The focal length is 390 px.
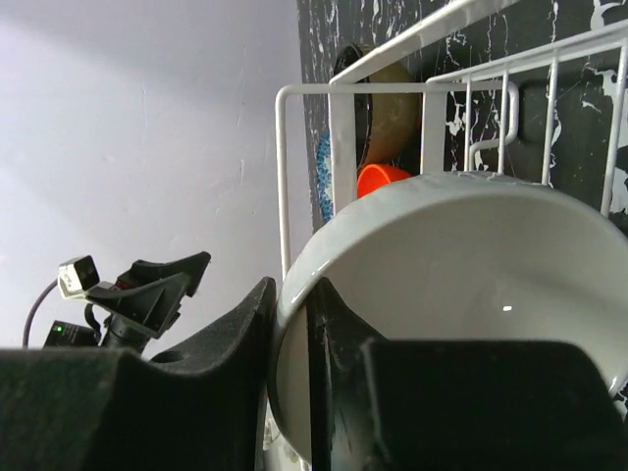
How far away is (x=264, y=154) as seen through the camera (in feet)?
2.800

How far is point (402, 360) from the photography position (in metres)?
0.033

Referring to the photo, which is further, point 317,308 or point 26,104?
point 26,104

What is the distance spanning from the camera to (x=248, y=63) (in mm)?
794

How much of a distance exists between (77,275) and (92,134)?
419 millimetres

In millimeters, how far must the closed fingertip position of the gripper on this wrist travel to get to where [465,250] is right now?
69

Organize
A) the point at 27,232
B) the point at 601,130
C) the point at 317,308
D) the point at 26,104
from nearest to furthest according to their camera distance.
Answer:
the point at 317,308 → the point at 601,130 → the point at 26,104 → the point at 27,232

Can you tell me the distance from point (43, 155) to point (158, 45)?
1.047 ft

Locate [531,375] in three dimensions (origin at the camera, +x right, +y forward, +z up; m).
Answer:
(0.018, 0.032, -0.012)

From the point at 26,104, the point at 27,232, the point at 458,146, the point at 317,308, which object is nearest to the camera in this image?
the point at 317,308

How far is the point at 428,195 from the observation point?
11.2cm

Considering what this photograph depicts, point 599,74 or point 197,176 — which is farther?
point 197,176

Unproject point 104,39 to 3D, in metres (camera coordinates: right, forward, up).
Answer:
(-0.404, 0.733, 0.383)

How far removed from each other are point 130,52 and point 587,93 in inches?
31.72

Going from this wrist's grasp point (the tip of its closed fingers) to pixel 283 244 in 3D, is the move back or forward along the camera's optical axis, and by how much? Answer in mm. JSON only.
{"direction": "forward", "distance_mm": 58}

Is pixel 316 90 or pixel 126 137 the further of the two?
pixel 126 137

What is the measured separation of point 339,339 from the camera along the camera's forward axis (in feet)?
0.274

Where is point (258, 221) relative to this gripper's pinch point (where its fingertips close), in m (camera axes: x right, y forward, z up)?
(-0.122, 0.745, 0.058)

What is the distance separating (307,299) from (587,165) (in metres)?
0.157

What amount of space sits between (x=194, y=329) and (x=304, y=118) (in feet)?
1.839

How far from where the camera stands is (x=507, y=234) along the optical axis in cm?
14.1

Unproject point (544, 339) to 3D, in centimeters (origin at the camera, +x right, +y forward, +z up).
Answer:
(9.3, 15.4, -4.0)

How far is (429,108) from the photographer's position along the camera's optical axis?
8.38 inches

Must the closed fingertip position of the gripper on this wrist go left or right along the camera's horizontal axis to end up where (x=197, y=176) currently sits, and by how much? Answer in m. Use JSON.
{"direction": "left", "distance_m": 0.246}

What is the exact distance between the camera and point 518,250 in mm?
144

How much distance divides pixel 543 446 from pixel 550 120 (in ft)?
0.699

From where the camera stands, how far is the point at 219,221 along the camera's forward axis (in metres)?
0.877
